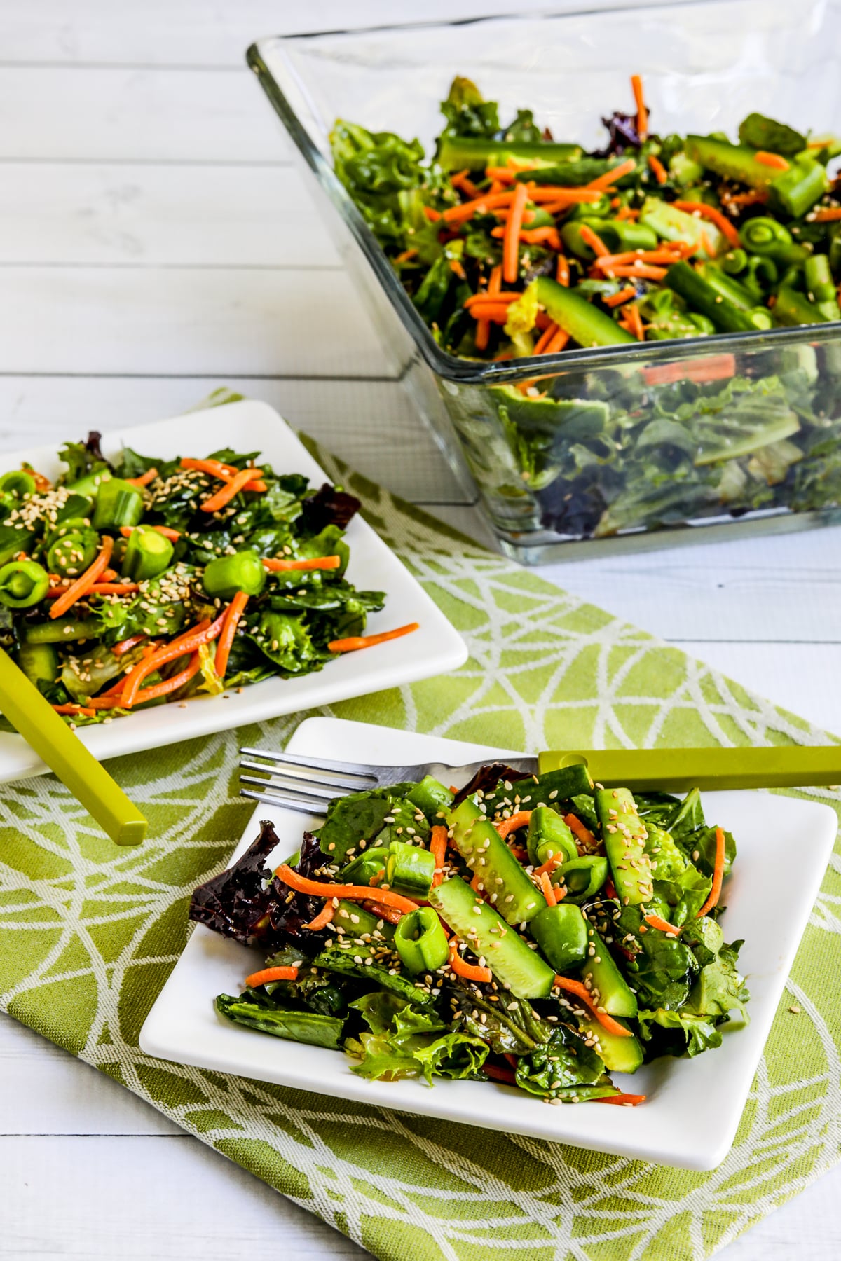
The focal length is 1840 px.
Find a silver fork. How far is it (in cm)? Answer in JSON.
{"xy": [340, 777], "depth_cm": 59.5}
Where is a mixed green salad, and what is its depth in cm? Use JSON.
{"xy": [492, 933], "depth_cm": 52.2}
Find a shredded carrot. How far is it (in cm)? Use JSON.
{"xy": [342, 889], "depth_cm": 53.9}
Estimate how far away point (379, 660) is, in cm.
64.3
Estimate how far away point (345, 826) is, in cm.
56.8
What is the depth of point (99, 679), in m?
0.63
